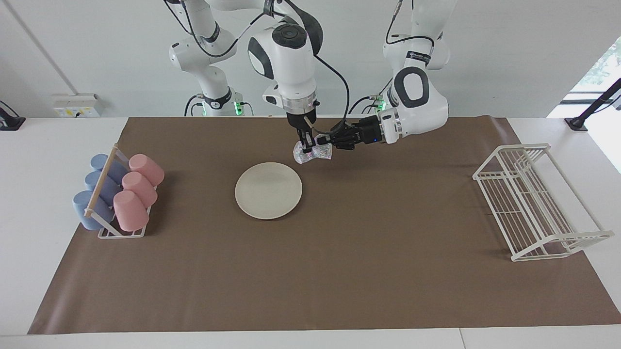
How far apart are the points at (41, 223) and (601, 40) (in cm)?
278.3
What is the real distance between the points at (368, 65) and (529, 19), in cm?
85.9
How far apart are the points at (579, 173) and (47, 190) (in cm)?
190.5
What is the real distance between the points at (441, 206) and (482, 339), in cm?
39.5
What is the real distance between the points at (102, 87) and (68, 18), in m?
0.432
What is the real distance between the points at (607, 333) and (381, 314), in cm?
60.8
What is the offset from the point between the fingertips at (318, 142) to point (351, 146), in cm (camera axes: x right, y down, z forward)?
9.5, 0.8, 1.5
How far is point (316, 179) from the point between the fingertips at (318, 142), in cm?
23.3
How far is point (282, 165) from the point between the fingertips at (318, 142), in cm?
25.3
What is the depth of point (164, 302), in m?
0.819
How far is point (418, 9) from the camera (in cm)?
78.8
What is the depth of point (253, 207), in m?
0.989
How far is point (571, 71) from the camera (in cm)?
185.5
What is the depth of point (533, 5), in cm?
153.1
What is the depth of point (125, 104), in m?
1.933
